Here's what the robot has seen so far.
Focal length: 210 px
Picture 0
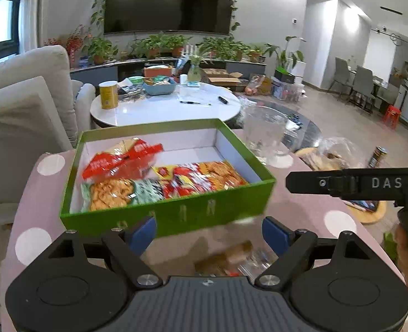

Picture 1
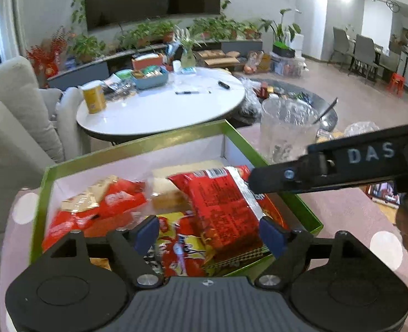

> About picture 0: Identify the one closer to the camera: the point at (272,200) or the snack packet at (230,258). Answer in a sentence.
Of the two, the point at (272,200) and the snack packet at (230,258), the one nearest the camera is the snack packet at (230,258).
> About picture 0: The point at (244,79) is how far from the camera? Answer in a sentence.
From where the picture was taken, the point at (244,79) is about 2.62m away.
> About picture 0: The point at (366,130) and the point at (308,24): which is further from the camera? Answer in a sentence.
When the point at (366,130) and the point at (308,24) are compared by camera distance, the farther is the point at (308,24).
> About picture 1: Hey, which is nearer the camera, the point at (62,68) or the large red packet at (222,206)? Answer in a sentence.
Of the point at (62,68) and the large red packet at (222,206), the shallower in depth is the large red packet at (222,206).
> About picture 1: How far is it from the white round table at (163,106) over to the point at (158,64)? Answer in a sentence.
A straight line from the white round table at (163,106) to the point at (158,64) would be 0.49m long.
